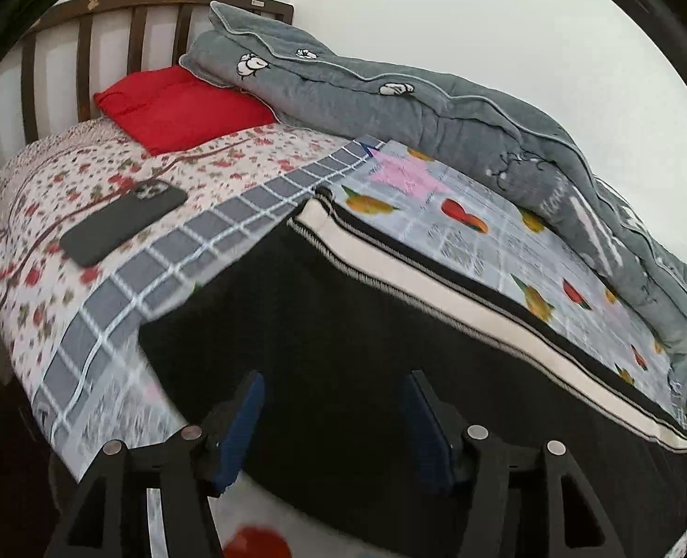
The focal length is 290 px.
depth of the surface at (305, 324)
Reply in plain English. Close to 18.5 cm.
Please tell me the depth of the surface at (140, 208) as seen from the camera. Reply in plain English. 23.9 cm from the camera.
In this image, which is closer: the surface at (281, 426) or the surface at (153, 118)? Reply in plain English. Closer: the surface at (281, 426)
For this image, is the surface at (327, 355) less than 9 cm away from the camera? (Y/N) N
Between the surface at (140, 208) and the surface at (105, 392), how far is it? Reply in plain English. Around 19.4 cm.
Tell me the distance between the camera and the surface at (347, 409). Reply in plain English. The camera is 15.3 cm from the surface at (347, 409).
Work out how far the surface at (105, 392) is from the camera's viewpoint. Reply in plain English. Maybe 12.5 cm.
